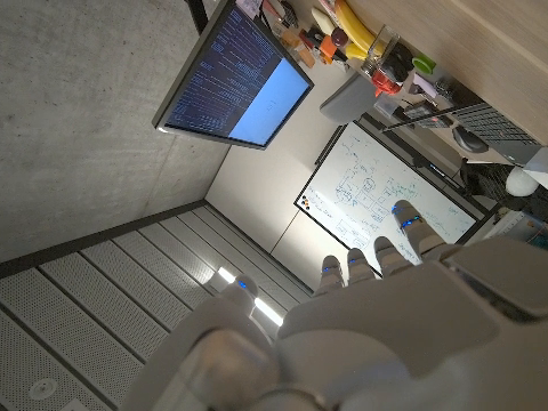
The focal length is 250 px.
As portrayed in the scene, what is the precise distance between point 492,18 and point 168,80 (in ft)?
5.047

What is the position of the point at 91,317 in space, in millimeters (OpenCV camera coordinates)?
(-898, 523, 1374)

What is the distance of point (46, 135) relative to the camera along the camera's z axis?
1.163 meters

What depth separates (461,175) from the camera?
1.462m

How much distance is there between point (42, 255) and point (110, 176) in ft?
1.623

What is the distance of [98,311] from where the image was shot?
4.639ft

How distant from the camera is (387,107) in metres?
0.880

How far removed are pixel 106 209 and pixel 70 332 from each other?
68.7cm

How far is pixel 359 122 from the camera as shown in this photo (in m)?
1.907

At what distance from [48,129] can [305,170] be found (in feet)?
5.452

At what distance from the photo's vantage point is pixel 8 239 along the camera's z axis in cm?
131.1

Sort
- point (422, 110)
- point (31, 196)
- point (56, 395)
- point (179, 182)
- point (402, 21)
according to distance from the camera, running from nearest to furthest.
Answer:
1. point (402, 21)
2. point (422, 110)
3. point (56, 395)
4. point (31, 196)
5. point (179, 182)

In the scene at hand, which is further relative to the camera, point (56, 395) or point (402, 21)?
point (56, 395)

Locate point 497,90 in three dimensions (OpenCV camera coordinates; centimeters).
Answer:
(33.7, -15.9, 34.9)

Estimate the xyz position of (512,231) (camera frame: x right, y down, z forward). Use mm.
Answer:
(1754, 172, 1644)

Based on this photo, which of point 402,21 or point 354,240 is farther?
point 354,240

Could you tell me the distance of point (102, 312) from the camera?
1417 millimetres

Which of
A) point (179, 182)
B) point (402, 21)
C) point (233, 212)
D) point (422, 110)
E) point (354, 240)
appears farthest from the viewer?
point (233, 212)

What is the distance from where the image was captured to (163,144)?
5.856ft

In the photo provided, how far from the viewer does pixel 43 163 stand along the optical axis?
1228 mm

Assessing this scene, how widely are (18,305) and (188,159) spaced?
4.046ft

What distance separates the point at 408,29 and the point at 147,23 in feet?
3.926

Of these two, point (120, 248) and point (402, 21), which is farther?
point (120, 248)
